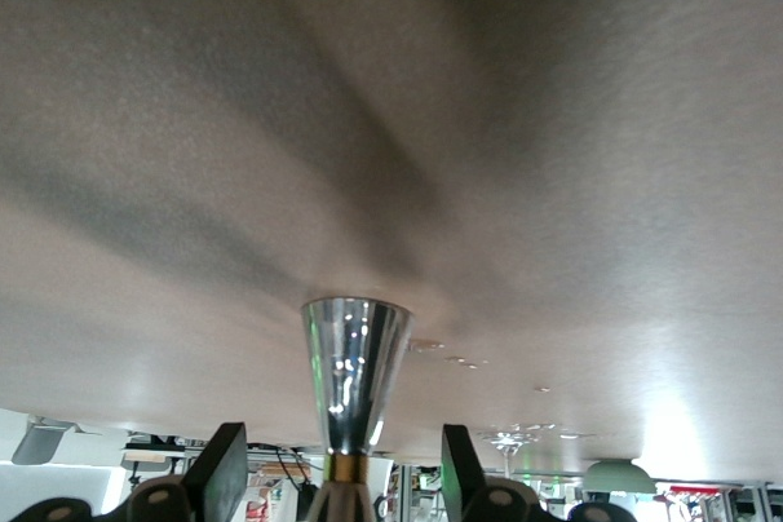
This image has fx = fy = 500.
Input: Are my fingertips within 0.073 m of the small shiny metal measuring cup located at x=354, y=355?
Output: yes
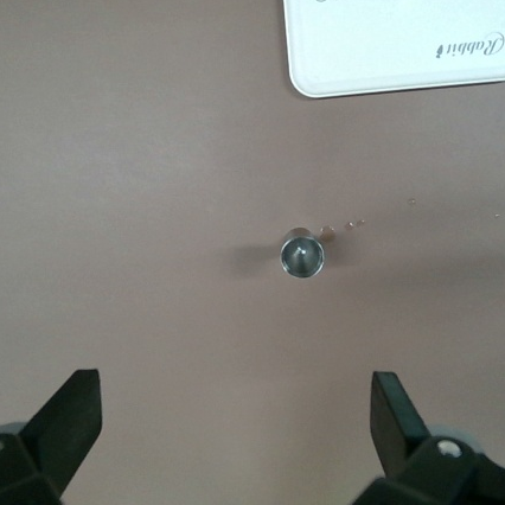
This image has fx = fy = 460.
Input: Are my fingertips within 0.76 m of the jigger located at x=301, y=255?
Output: yes
